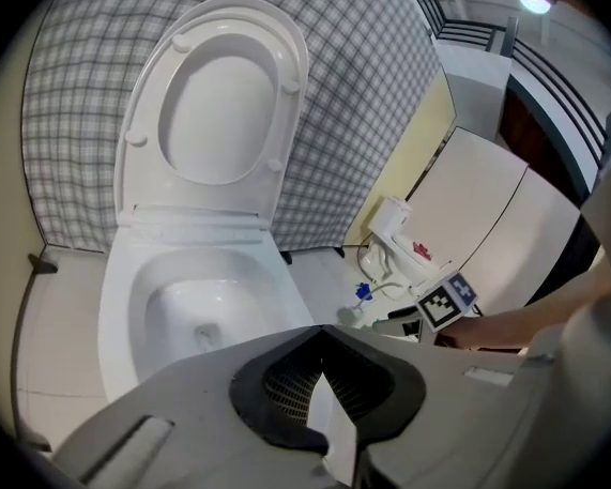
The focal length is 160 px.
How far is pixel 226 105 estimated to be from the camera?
0.275 metres

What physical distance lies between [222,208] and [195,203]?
0.063m

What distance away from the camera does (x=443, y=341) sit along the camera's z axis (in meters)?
0.185

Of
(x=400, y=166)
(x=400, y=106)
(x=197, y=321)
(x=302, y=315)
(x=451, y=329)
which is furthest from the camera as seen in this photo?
(x=400, y=166)

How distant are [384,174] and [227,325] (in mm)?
1281

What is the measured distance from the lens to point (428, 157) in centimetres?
121.6

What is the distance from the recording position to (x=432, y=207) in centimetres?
135.3

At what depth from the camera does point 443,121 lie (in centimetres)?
95.0

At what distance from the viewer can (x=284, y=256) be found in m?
1.056

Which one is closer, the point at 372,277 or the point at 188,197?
the point at 188,197

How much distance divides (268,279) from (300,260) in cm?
77.7

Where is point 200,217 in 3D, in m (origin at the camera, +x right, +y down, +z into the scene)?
(-0.240, -0.060, 0.333)

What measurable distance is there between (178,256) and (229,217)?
148mm

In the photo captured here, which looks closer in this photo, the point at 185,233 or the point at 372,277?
the point at 185,233

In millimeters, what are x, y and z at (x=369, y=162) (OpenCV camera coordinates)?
(400, -519, 902)

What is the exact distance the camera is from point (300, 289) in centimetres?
92.1

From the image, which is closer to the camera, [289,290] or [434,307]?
[434,307]

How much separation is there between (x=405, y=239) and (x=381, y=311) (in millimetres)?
578

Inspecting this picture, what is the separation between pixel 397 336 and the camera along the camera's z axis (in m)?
0.264

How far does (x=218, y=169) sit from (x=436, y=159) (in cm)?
196.7

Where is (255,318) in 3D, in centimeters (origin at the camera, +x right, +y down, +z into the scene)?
(-13.7, 20.0, 40.9)

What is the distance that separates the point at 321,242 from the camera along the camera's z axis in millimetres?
1209

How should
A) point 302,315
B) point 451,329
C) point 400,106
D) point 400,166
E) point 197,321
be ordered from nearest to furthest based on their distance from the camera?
point 451,329
point 302,315
point 197,321
point 400,106
point 400,166
